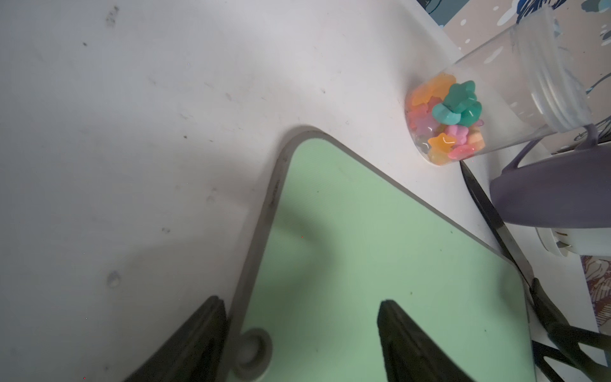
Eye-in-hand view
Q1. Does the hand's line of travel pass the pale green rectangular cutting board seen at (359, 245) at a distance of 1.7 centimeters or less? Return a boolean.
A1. False

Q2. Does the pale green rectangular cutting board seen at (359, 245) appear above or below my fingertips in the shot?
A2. Above

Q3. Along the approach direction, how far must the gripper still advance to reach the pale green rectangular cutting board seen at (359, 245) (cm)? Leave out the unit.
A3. 3.8

